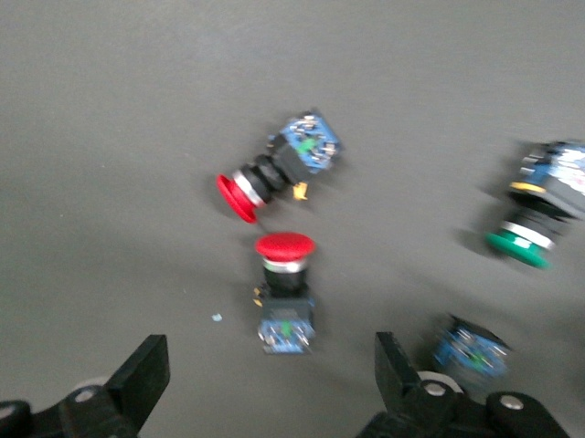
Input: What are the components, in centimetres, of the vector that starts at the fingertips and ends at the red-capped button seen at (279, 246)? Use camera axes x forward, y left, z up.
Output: (6.1, 0.0, 4.7)
